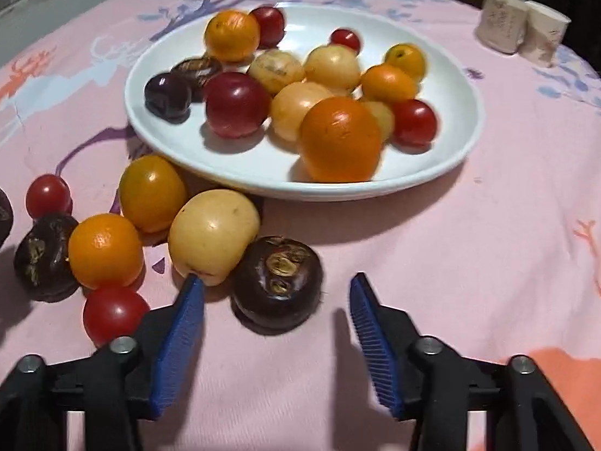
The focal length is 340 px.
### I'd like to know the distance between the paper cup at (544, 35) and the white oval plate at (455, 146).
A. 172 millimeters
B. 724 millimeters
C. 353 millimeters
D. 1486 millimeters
C

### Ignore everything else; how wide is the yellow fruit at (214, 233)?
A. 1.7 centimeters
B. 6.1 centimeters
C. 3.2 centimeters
C

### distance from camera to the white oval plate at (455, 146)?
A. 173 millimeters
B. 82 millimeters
A

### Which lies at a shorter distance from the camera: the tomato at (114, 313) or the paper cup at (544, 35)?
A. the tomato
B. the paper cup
A

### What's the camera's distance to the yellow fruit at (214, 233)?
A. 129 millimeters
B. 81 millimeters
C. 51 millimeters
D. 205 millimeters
A

